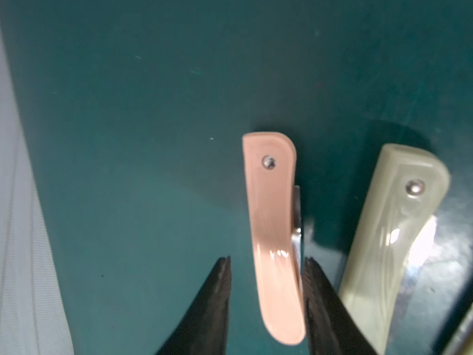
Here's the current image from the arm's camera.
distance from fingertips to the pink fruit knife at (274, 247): 0.010 metres.
